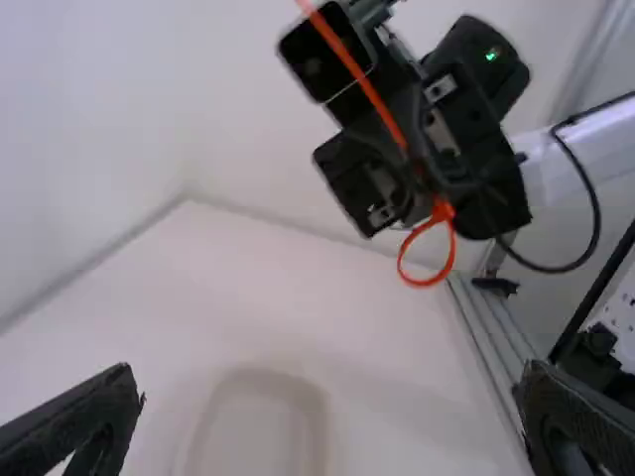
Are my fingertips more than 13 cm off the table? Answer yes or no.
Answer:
yes
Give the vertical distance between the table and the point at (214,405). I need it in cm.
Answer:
2.0 cm
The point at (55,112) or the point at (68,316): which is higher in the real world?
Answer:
the point at (55,112)
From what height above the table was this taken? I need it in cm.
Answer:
37.9 cm
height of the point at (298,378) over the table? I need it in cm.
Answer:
3.9 cm
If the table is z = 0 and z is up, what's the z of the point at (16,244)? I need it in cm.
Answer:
8.9 cm
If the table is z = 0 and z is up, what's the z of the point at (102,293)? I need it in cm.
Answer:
0.0 cm
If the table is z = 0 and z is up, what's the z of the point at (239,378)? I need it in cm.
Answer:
2.6 cm
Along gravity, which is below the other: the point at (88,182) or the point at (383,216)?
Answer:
the point at (88,182)
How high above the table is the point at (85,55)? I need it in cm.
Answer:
31.2 cm
